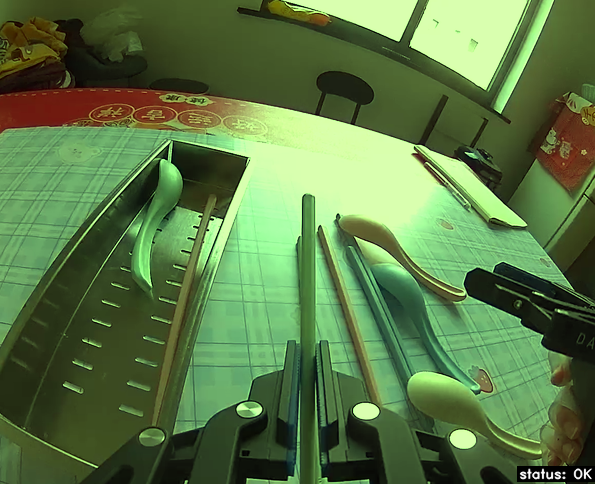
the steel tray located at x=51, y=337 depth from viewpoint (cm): 14
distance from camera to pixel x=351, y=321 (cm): 22
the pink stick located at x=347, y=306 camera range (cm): 23
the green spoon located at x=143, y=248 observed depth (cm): 21
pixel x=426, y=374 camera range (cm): 18
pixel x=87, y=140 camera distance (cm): 32
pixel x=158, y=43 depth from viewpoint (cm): 97
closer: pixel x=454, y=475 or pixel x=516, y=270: pixel x=454, y=475
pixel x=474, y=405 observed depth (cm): 16
